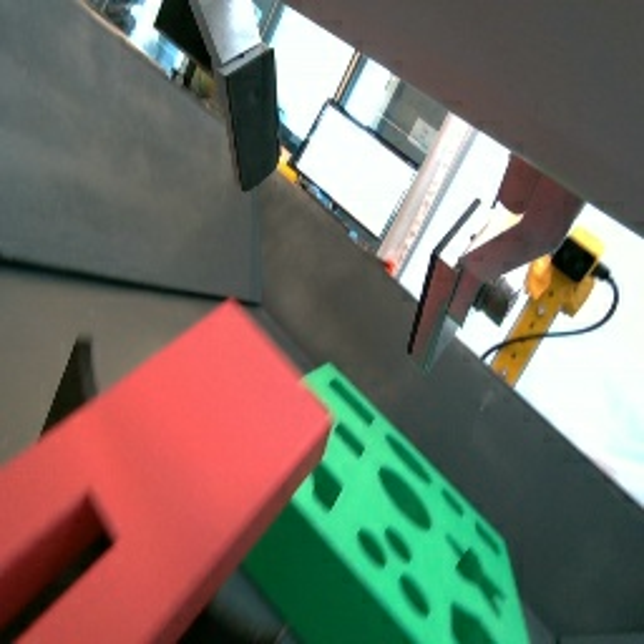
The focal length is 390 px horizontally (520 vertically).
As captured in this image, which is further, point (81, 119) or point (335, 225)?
point (335, 225)

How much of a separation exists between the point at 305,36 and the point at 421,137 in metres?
1.737

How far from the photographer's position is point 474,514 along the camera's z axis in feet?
1.319

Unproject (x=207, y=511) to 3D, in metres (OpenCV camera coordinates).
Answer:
(-0.034, 0.045, 0.124)

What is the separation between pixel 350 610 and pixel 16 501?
0.169m

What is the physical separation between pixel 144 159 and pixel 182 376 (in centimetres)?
34.9

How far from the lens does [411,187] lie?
99.57 inches

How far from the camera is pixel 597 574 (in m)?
0.440

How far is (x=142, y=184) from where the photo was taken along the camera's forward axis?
423 mm

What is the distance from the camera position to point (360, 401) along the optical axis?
429 mm

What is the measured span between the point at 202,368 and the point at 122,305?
0.250 meters

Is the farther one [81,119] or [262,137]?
[81,119]

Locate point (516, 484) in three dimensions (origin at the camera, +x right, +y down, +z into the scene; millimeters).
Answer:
(248, 149, 478)

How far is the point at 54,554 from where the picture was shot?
4.81 inches

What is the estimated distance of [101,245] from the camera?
1.201ft

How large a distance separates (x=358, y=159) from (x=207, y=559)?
2.416 meters

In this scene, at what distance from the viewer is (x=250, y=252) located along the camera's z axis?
1.986ft

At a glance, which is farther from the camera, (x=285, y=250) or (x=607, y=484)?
(x=285, y=250)

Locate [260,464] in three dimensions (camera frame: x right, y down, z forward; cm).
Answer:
(-1.9, 3.7, 13.6)

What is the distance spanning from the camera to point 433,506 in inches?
13.75

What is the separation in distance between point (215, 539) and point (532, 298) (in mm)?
543

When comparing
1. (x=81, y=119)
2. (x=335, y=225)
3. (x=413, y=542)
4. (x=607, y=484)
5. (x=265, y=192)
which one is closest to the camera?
(x=413, y=542)

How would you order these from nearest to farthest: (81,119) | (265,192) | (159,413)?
(159,413), (81,119), (265,192)
